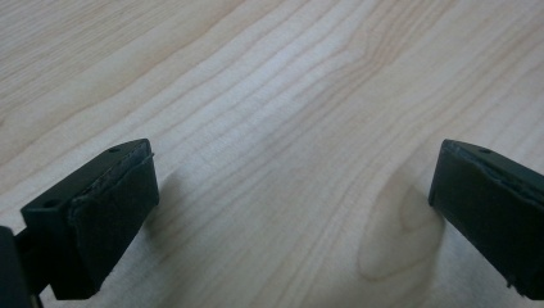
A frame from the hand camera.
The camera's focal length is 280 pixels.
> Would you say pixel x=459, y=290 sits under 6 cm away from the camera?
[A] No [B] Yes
[A]
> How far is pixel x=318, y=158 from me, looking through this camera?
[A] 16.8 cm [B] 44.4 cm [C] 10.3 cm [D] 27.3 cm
[C]
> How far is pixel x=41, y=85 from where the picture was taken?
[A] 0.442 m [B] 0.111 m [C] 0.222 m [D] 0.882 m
[B]
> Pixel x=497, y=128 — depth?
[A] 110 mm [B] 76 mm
[A]
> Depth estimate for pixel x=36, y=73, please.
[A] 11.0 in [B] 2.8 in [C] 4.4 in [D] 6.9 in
[C]
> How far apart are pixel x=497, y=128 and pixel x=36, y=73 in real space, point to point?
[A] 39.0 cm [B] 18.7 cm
[B]
